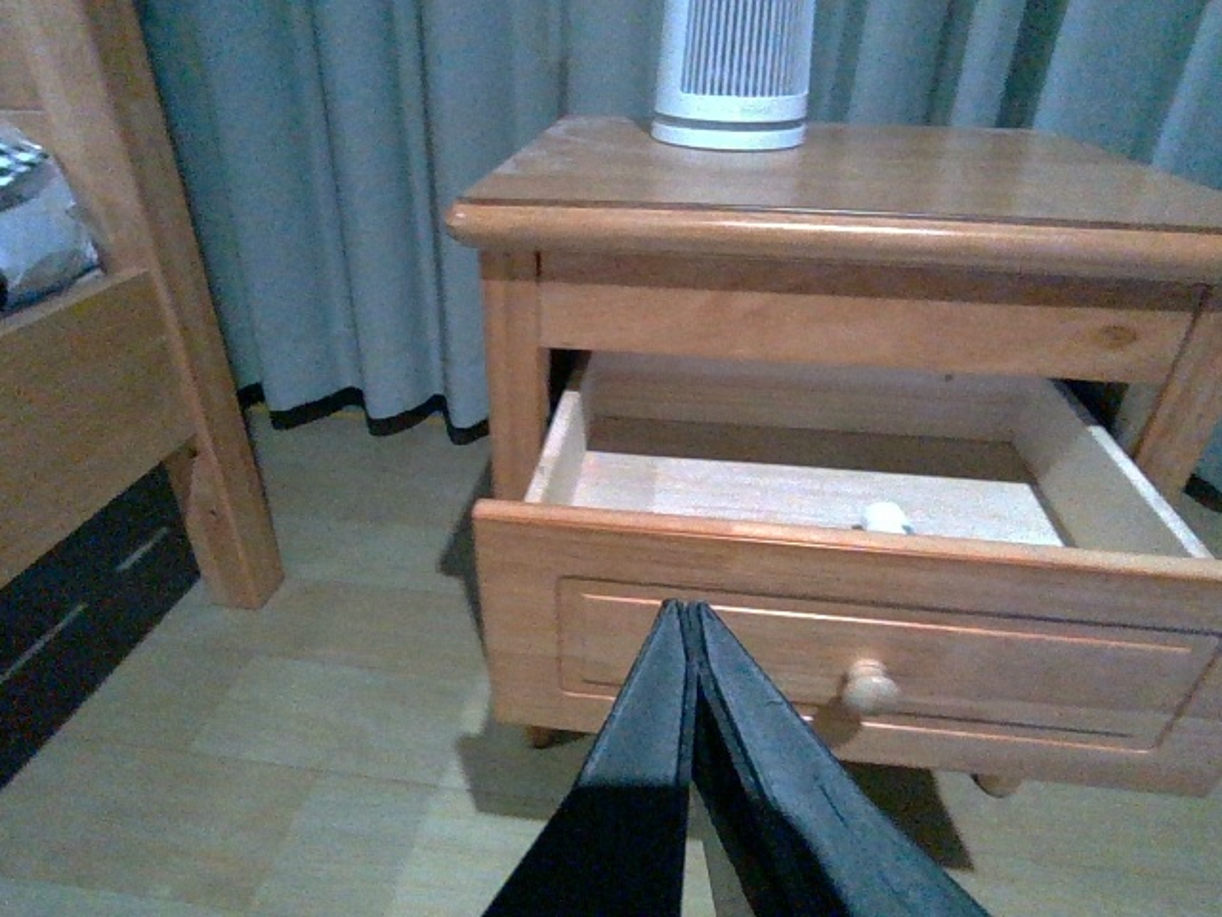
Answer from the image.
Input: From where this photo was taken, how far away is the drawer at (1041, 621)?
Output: Its depth is about 341 mm.
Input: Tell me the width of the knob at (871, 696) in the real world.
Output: I'd put it at 25 mm.
